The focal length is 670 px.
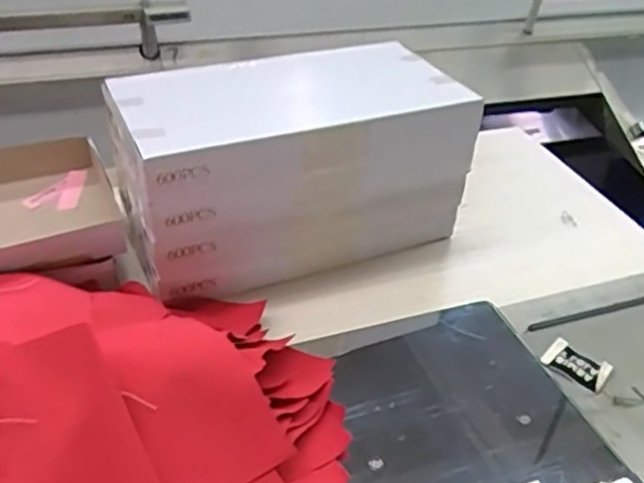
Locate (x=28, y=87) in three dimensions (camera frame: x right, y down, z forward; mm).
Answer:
(-455, -238, 1039)

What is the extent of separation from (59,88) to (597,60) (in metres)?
1.02

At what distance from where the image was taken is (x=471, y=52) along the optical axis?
4.375 feet

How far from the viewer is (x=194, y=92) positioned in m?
0.63

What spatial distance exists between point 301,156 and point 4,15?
0.69 m

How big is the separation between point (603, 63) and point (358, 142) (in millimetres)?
985

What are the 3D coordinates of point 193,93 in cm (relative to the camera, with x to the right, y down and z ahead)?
(-12.0, -13.8, 62.6)

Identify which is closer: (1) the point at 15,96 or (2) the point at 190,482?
(2) the point at 190,482

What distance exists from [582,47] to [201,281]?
1.08m

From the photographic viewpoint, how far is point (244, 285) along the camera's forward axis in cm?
62.0

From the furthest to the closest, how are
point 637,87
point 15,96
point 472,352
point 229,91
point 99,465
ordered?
1. point 637,87
2. point 15,96
3. point 229,91
4. point 472,352
5. point 99,465

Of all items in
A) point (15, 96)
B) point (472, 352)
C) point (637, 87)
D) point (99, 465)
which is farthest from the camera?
point (637, 87)

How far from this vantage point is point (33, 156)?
672mm

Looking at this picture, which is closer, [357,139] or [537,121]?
[357,139]

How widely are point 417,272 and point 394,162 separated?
122mm

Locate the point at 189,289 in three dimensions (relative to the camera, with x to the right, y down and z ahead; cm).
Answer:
(-11.7, 4.3, 59.3)

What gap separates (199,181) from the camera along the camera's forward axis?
531mm

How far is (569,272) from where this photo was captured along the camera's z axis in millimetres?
686

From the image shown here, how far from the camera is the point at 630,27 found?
1.41 meters

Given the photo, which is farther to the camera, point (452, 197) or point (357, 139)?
point (452, 197)

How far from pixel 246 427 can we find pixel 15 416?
0.14 m

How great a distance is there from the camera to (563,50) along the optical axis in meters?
1.35

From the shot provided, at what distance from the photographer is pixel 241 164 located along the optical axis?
1.751 ft
